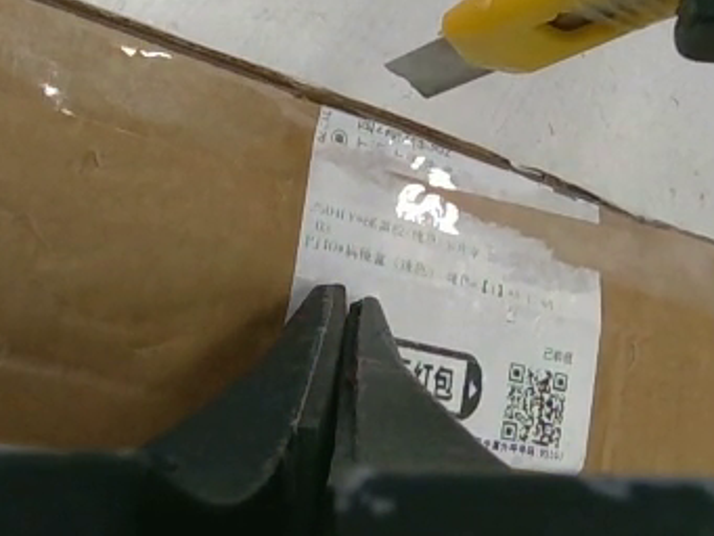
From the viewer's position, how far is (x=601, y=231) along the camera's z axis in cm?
18.8

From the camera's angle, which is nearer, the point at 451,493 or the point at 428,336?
the point at 451,493

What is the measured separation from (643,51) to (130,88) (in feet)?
0.799

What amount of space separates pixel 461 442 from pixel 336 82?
17.8cm

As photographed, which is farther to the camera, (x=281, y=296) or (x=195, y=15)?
(x=195, y=15)

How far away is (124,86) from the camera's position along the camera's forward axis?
133 millimetres

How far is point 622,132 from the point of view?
12.02 inches

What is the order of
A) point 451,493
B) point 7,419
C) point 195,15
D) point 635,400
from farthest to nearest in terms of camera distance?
point 195,15 > point 635,400 > point 7,419 > point 451,493

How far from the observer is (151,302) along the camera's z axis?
0.442 ft

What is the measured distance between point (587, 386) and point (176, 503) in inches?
6.00

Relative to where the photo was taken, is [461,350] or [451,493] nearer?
[451,493]

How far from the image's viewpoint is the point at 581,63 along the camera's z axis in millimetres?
299

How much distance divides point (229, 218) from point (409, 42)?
0.463 ft

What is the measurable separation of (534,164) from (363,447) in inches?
8.51

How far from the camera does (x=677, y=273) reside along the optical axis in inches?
7.86

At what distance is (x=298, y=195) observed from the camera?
14.7 cm

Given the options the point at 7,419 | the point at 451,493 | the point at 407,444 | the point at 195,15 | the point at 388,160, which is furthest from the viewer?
the point at 195,15

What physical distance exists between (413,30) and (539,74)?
5.4 centimetres

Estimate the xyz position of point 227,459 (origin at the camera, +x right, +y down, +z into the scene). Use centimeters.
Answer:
(-1.2, 1.7, 7.7)

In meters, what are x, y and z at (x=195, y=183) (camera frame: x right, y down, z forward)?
(-0.027, -0.014, 0.138)

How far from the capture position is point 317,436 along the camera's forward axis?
0.085 metres

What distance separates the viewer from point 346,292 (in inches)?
5.94

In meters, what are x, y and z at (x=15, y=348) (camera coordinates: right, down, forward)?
(-0.051, 0.012, 0.125)
